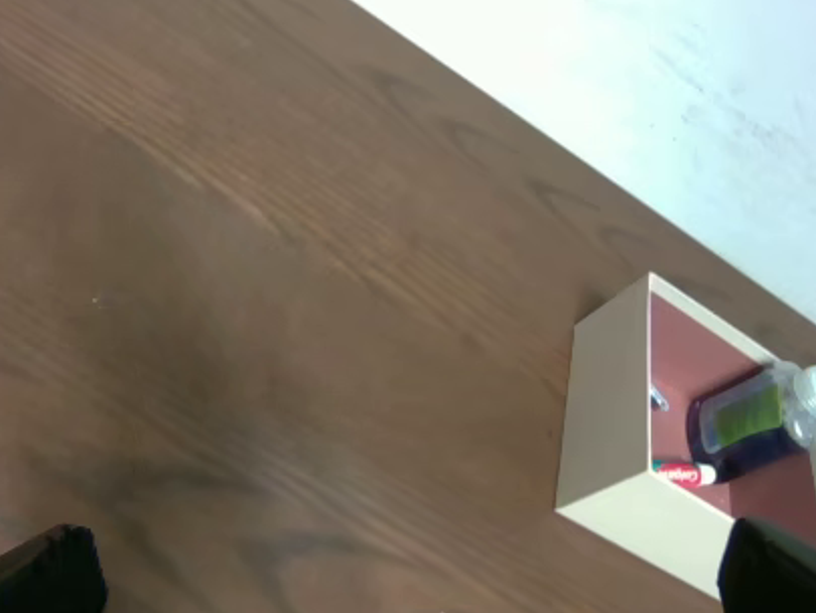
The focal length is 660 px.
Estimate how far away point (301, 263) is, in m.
0.48
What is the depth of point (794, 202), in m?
0.72
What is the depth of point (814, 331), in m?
0.82
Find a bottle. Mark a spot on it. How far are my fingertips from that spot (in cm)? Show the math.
Where the fingertips would meet: at (389, 555), depth: about 9.5 cm
Bottle: at (756, 422), depth: about 52.9 cm
Forward = object depth - fingertip depth = 52.9 - 9.5 = 43.4 cm
Right of the fingertips: about 29.4 cm
Down from the fingertips: about 4.6 cm
Total distance = sqrt(forward^2 + right^2 + down^2) = sqrt(43.4^2 + 29.4^2 + 4.6^2) = 52.6 cm
